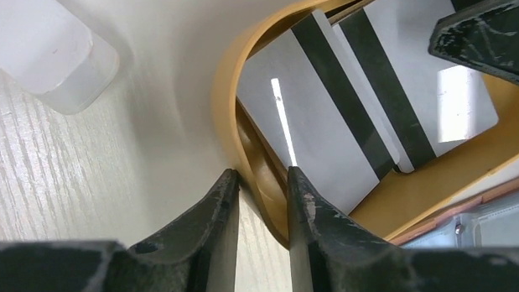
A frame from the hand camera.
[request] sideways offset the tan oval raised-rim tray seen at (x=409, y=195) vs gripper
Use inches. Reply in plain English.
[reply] Something like 2.6 inches to the right.
